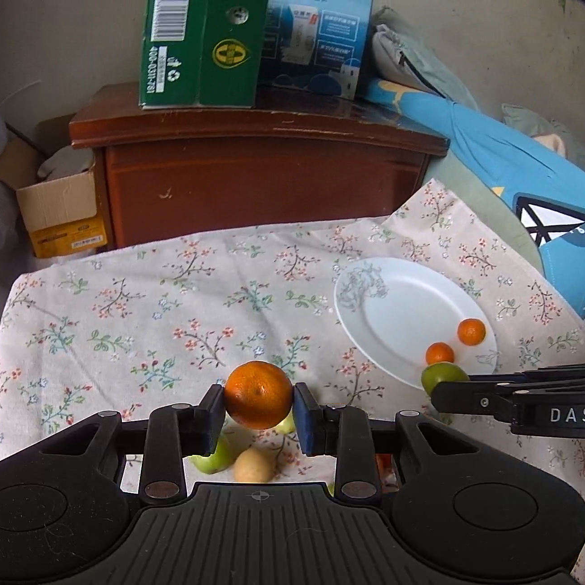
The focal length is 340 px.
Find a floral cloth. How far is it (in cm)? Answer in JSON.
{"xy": [134, 332], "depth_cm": 30.0}
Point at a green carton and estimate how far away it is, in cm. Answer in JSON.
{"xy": [201, 47], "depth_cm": 23.9}
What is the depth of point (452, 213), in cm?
42.6
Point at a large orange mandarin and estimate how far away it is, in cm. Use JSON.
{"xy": [259, 393], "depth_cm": 13.9}
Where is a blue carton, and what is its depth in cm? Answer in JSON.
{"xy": [314, 41], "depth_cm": 43.9}
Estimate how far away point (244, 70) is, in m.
0.27
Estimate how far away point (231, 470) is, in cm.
21.9
